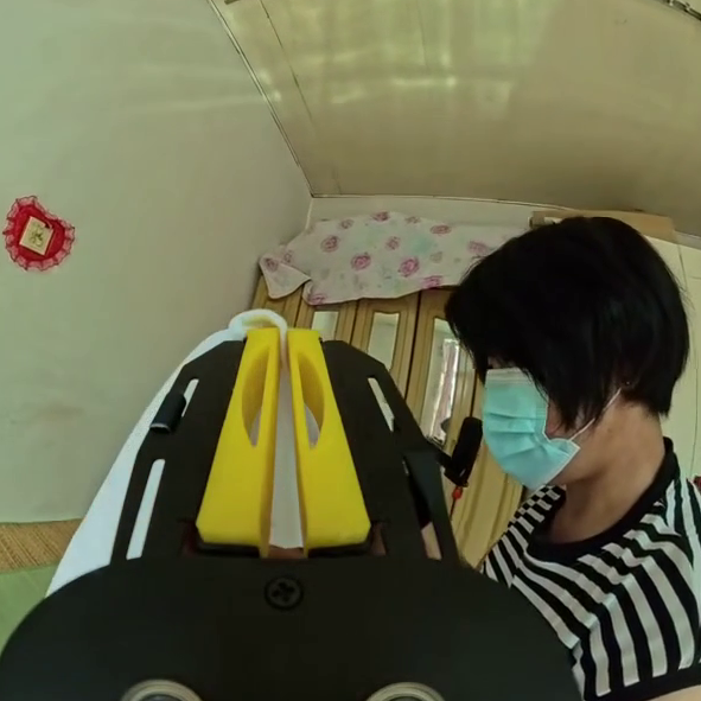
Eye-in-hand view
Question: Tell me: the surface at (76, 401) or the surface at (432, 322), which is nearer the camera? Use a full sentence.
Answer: The surface at (76, 401) and the surface at (432, 322) differ in depth, and the closer of them is the surface at (76, 401).

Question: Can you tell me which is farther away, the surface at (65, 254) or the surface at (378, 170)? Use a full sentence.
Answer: Ranking the surface at (65, 254) and the surface at (378, 170) by depth, the farther comes out as the surface at (378, 170).

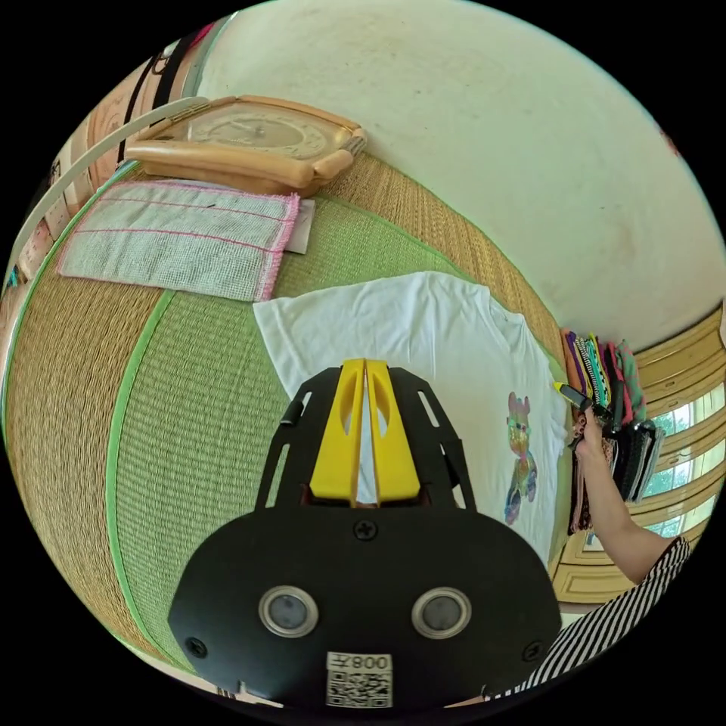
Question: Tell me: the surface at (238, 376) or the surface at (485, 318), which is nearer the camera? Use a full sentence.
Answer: The surface at (238, 376) and the surface at (485, 318) differ in depth, and the closer of them is the surface at (238, 376).

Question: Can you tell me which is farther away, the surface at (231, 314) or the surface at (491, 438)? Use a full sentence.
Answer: Ranking the surface at (231, 314) and the surface at (491, 438) by depth, the farther comes out as the surface at (491, 438).

